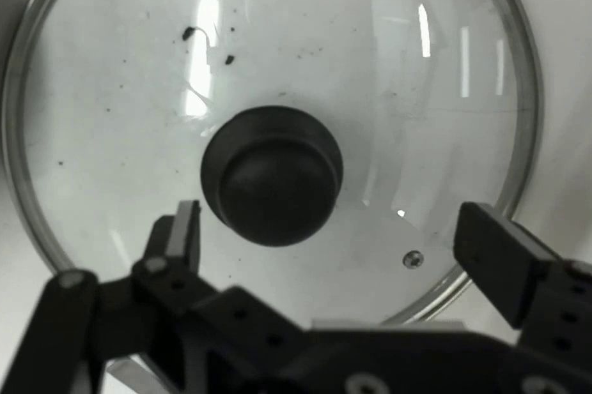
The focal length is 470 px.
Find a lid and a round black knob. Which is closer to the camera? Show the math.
Lid: pixel (309, 57), depth ≈ 21.7 cm
Round black knob: pixel (272, 158), depth ≈ 19.4 cm
Depths: 19.4 < 21.7
Closer to the camera: round black knob
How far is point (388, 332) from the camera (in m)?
0.10
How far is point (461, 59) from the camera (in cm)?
21.7
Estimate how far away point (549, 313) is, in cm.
9.3
